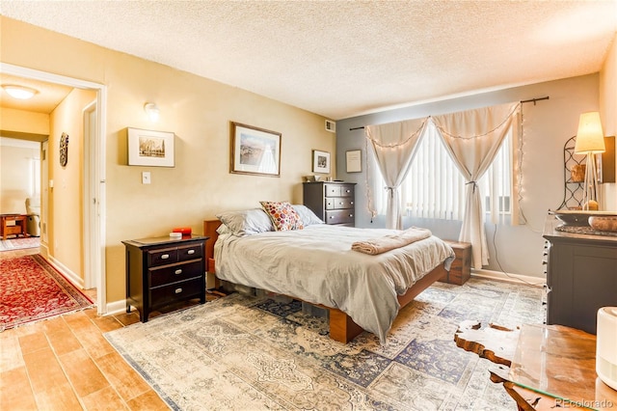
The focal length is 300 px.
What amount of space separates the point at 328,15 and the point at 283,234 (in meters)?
2.12

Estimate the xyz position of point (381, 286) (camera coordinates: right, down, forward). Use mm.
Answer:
(514, 569, 2096)

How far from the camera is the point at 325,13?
234cm

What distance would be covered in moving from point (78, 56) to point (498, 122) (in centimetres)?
479

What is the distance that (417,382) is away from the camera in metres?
1.80

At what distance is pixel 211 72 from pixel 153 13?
3.94 ft

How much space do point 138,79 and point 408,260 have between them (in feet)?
10.6

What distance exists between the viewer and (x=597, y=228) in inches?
53.2

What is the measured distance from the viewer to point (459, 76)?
11.9 feet

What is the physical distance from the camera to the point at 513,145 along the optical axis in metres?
3.90

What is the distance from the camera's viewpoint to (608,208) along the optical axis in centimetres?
293

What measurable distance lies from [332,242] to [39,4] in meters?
2.97

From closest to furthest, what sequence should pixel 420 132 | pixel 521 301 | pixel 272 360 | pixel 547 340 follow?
pixel 547 340
pixel 272 360
pixel 521 301
pixel 420 132

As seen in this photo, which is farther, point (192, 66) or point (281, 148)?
point (281, 148)

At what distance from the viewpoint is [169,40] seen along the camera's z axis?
276 cm

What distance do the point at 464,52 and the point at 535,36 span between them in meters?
0.57

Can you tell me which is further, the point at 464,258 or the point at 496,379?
the point at 464,258

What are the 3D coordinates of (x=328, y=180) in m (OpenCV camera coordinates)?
(0.34, -0.42, 5.09)

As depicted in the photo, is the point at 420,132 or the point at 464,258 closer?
the point at 464,258

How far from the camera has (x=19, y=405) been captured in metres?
1.61

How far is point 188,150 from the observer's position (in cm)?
353

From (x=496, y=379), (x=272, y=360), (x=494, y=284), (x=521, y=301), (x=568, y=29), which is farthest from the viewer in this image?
(x=494, y=284)

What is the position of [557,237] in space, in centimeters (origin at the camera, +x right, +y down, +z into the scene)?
(106, 14, 127)
